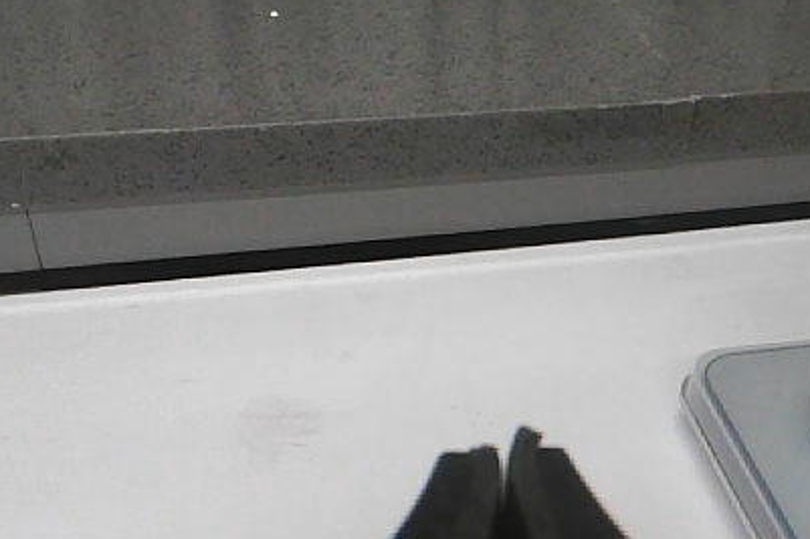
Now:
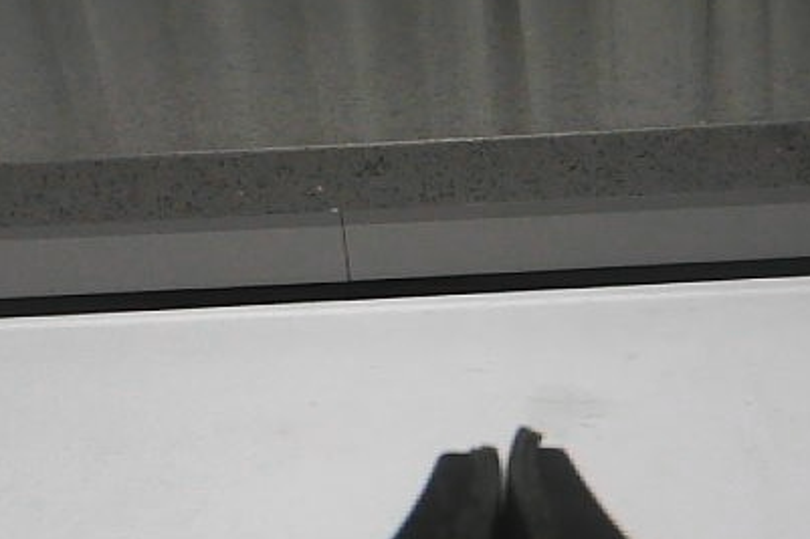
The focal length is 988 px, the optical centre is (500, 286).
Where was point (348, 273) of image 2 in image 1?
[37, 259]
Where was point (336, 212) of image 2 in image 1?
[17, 207]
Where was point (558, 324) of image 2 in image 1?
[272, 316]
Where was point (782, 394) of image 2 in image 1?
[484, 395]
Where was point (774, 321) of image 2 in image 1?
[482, 306]
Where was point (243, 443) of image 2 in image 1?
out of view
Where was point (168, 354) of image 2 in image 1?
out of view
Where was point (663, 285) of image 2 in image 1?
[379, 263]
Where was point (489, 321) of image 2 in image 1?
[200, 316]
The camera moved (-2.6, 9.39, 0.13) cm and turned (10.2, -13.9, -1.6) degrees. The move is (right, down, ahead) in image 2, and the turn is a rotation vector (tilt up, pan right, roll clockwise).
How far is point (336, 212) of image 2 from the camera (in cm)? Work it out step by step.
Match in image 1: (17, 207)
Lens distortion: small
Without the rotation = (17, 207) rotated by (-10.2, 13.9, 1.6) degrees = (287, 374)
Shift in y = 374 − 212 = 162 px
Pixels from centre = 374 − 286 = 88 px
Depth = (focal length × move down − pixels from centre × move ahead) ÷ shift = (988 × 9.39 − 88 × 0.13) ÷ 162 = (9277.32 − 11.44) ÷ 162 = 9265.88 ÷ 162 = 57.2 cm
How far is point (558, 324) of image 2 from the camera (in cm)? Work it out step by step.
Match in image 1: (272, 316)
Lens distortion: small
Without the rotation = (272, 316) rotated by (-10.2, 13.9, 1.6) degrees = (511, 490)
Shift in y = 490 − 324 = 166 px
Pixels from centre = 490 − 286 = 204 px
Depth = (focal length × move down − pixels from centre × move ahead) ÷ shift = (988 × 9.39 − 204 × 0.13) ÷ 166 = (9277.32 − 26.52) ÷ 166 = 9250.8 ÷ 166 = 55.7 cm
